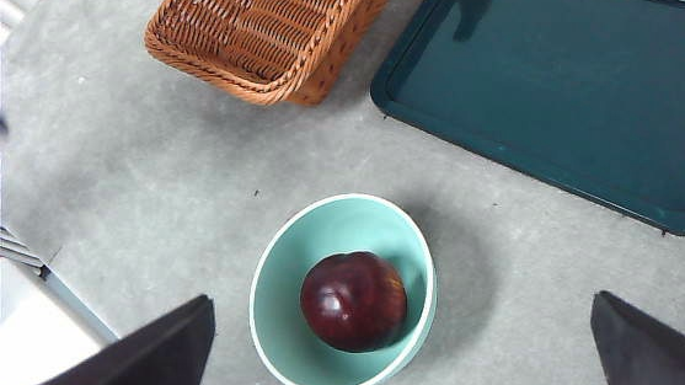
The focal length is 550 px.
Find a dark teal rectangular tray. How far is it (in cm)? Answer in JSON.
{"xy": [632, 94], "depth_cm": 36.6}
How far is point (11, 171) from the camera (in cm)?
58.4
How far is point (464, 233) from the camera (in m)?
0.373
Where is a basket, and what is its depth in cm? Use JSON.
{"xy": [252, 22], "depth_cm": 52.8}
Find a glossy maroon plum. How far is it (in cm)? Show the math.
Pixel: (353, 299)
Edges: (300, 301), (406, 301)
Size in the image = 406 − 300 = 106 px
Physical size ≈ 6.4 cm
Depth = focal length × physical size / size in the image = 550 × 6.4 / 106 = 33.2 cm
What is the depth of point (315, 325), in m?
0.323
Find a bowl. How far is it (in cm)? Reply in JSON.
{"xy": [342, 223], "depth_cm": 36.1}
